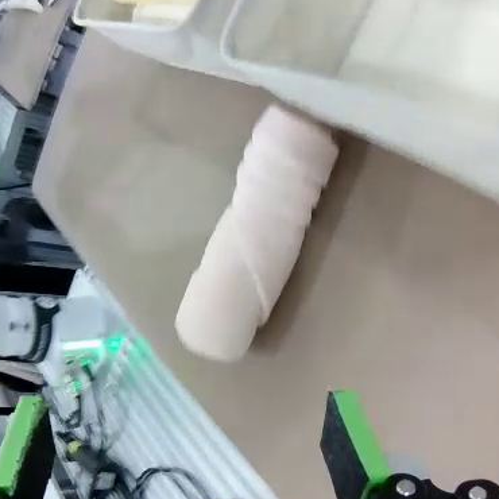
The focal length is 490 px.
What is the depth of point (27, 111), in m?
1.74
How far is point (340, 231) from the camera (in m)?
0.39
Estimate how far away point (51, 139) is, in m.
0.90
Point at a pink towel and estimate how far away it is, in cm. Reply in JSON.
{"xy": [255, 233], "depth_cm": 38.0}
